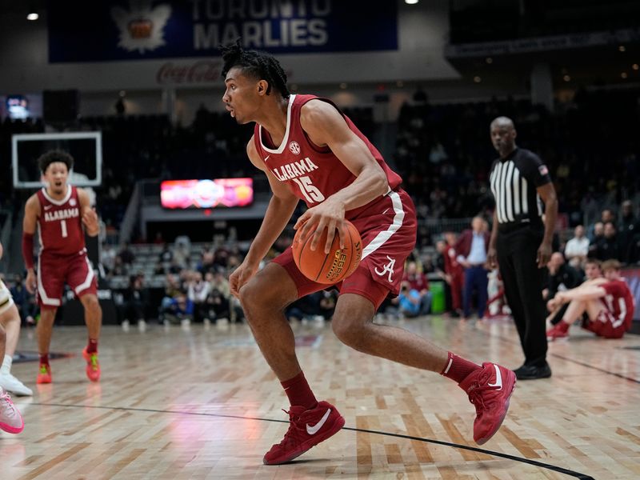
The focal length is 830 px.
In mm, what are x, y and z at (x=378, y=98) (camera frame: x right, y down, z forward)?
(2139, -5165, 30219)

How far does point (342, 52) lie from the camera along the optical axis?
29.4m

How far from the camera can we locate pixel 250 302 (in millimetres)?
3291

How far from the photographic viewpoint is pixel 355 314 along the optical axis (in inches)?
122

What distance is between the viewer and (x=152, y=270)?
70.1ft

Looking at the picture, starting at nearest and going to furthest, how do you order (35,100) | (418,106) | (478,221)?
1. (478,221)
2. (35,100)
3. (418,106)

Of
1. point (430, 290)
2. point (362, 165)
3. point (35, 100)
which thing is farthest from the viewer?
point (35, 100)

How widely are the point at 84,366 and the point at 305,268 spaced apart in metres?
5.41

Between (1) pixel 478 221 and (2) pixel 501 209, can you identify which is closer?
(2) pixel 501 209

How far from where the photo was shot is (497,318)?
13.9 m

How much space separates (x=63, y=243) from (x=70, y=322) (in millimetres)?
10176

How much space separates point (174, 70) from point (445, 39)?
31.6 feet

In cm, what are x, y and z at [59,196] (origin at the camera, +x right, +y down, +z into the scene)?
(-203, -34, 648)

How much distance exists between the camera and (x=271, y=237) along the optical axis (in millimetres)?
3736

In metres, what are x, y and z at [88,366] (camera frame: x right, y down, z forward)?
(-1.78, 0.97, 6.37)

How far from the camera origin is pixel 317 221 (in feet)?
9.11

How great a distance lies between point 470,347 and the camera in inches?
333

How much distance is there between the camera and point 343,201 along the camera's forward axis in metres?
2.87

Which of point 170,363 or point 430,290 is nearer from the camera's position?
point 170,363

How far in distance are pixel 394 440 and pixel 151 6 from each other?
93.7 feet

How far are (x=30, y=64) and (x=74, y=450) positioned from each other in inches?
1145

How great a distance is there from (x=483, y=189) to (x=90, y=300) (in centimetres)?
1693
